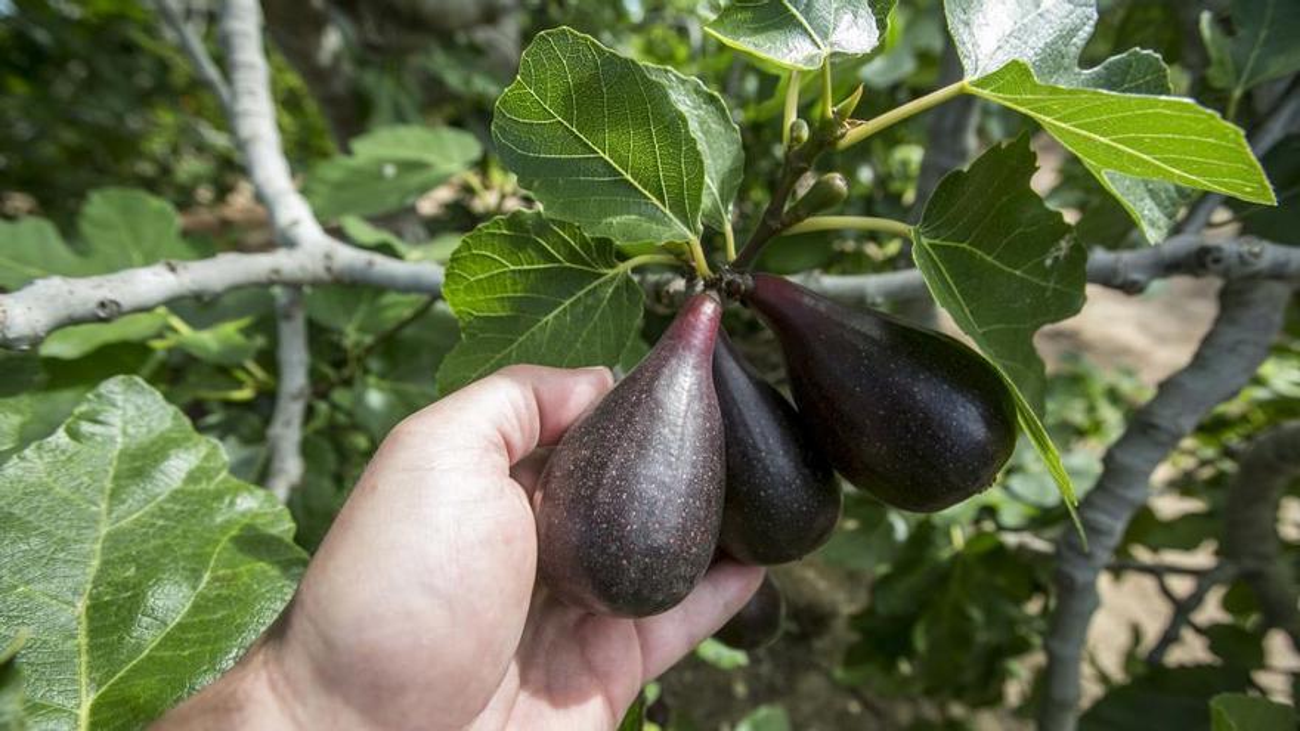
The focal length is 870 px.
From where the picture was taken, the large green leaf @ (1002,272) is about 23.0 cm away.
The distance between the lens and the fruit cluster @ (758,446) is 23.5 cm.
From where the picture was taken, the dark purple fig @ (640,480) is about 21.1 cm away.
A string stretched from the dark purple fig @ (640,480) to the large green leaf @ (1002,272) would measure 11.1 cm.
The camera sees pixel (594,86) at a depth of 21.6 cm.
From where the picture was taken, pixel (89,578) is about 22.8 cm away.
The camera is separated from pixel (477,561) by 22.4 cm.
